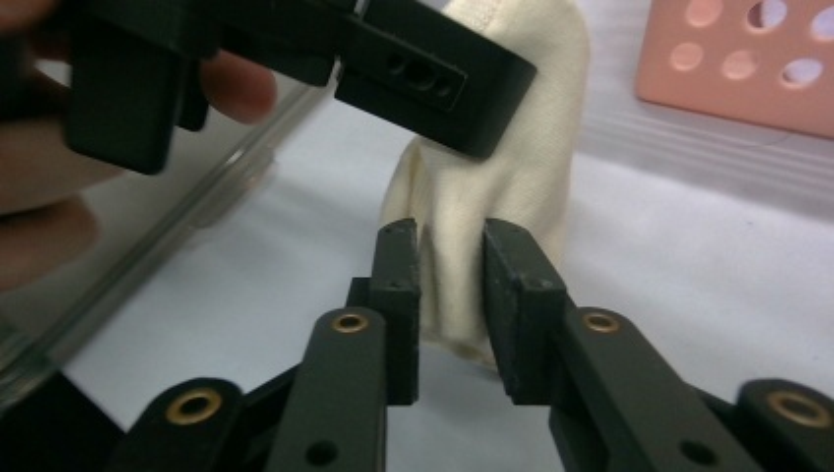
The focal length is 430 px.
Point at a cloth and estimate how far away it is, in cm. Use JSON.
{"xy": [449, 191], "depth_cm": 9.2}
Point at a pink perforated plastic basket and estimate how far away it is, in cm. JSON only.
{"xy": [736, 58], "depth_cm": 12.9}
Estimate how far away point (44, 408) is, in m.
0.134
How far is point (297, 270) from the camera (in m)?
0.145
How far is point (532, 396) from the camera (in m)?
0.073
